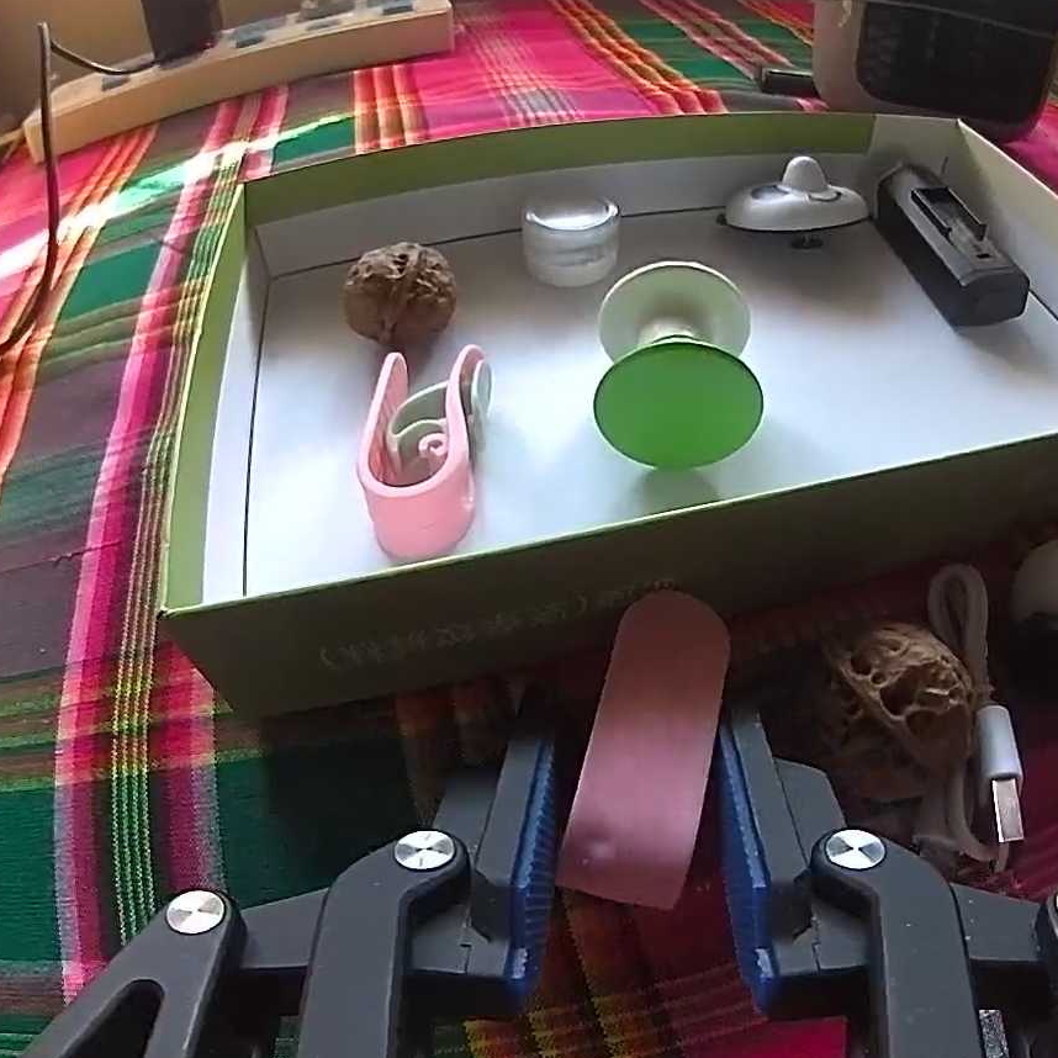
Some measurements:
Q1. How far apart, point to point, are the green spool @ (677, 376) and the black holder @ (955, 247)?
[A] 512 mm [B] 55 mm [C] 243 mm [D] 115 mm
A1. D

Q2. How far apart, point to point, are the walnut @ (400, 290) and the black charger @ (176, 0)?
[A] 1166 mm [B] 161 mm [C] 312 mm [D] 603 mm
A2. C

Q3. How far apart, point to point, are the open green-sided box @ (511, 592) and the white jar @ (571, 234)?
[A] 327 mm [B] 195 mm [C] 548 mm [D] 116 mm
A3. D

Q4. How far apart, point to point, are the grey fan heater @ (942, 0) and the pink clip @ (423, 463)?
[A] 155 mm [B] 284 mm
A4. B

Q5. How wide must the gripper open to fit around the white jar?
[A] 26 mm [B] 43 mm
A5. A

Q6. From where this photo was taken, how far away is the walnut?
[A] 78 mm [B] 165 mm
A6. B

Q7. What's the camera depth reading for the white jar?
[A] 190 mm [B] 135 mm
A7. A

